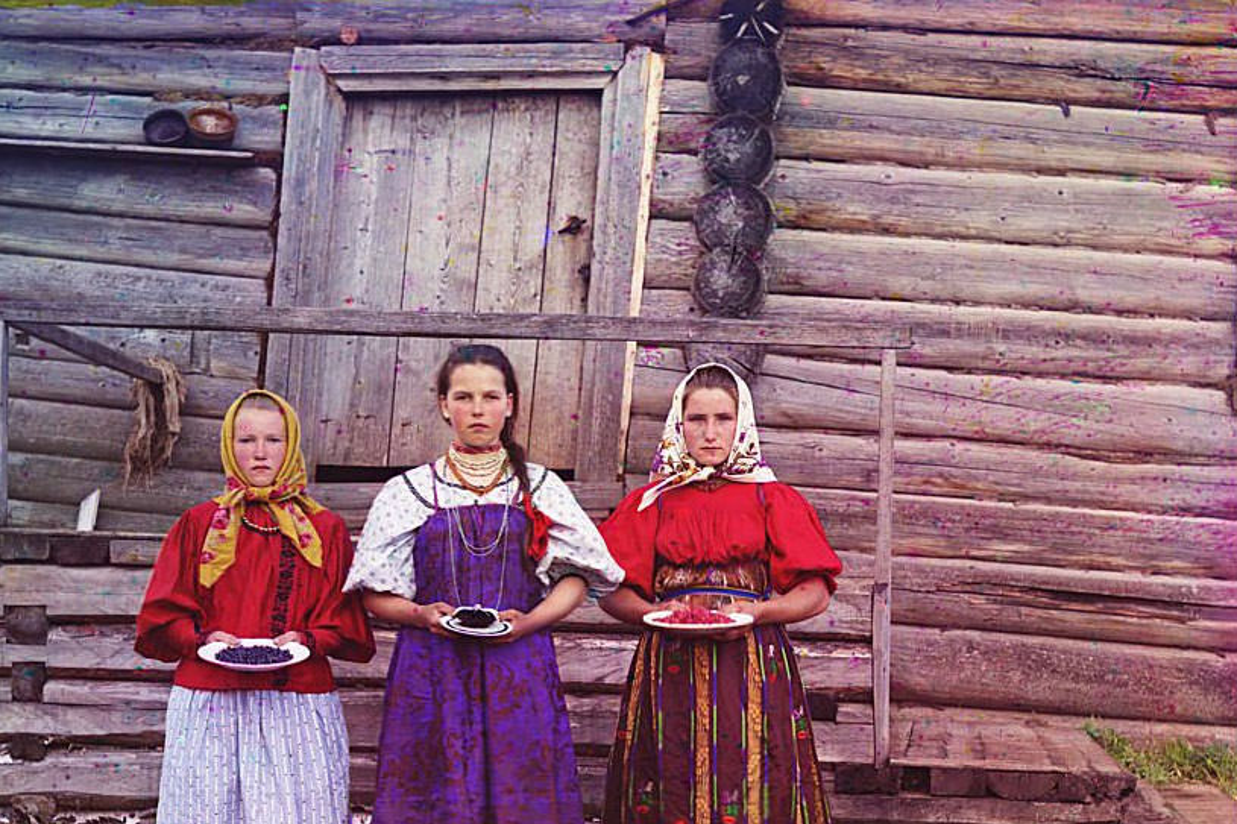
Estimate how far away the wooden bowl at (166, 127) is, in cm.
710.5
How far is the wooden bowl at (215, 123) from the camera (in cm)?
705.9
